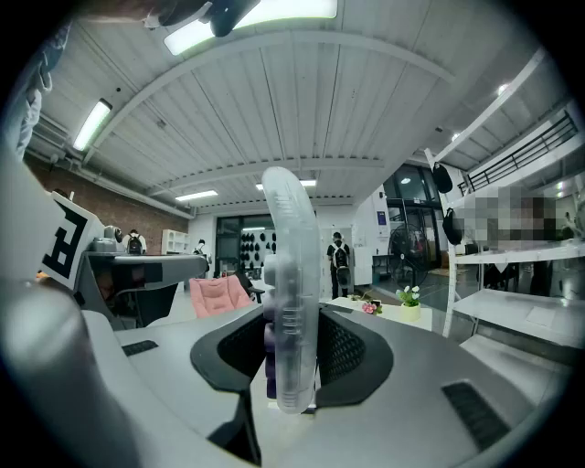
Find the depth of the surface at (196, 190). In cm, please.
322.5 cm.

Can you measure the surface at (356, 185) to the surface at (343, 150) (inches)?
They're about 57.9 in apart.

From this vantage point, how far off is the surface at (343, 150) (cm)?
It's 214.2 cm away.

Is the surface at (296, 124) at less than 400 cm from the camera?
yes

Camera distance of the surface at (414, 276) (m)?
It's about 1.305 m away.

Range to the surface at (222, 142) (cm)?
It's about 182.8 cm away.

